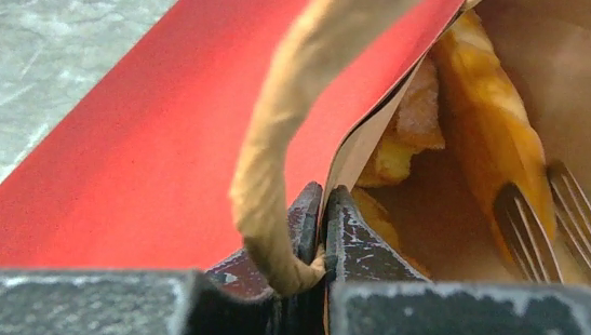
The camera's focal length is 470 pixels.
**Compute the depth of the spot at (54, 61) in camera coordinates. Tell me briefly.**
413 millimeters.

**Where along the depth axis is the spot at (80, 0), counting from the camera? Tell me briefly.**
About 421 millimeters.

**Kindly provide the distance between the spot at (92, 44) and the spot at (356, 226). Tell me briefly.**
Just about 374 millimeters.

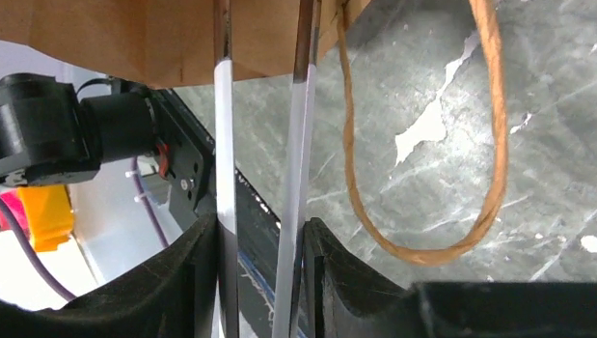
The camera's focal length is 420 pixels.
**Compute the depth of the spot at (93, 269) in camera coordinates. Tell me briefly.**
786 millimeters.

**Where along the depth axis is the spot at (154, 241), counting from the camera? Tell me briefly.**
About 490 millimeters.

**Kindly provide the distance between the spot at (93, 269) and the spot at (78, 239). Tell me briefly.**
Just about 85 millimeters.

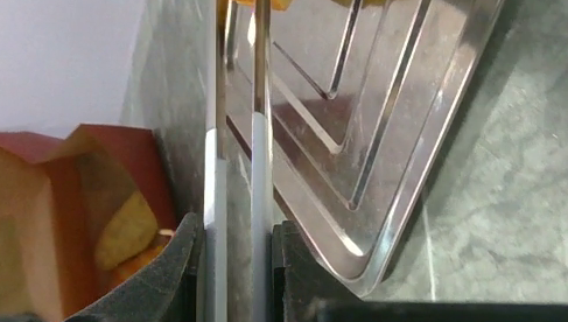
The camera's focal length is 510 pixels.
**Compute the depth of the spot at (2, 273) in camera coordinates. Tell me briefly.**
434 millimeters.

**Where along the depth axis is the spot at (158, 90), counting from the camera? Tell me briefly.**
About 634 millimeters.

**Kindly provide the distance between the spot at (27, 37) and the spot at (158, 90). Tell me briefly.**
Just about 182 millimeters.

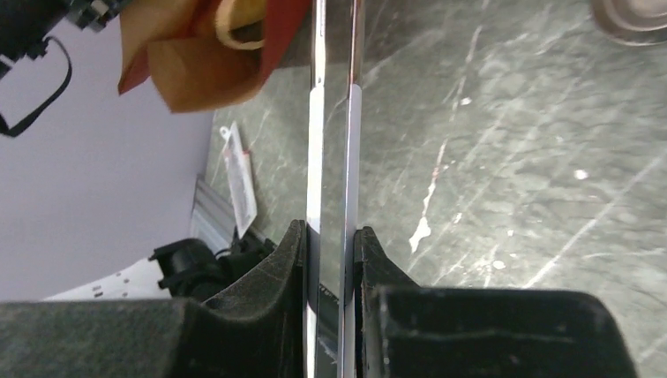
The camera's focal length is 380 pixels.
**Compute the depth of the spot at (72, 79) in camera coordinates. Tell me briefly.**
598 millimeters.

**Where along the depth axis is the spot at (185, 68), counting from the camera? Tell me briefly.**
About 383 millimeters.

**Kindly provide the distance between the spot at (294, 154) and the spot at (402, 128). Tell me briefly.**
Just about 191 millimeters.

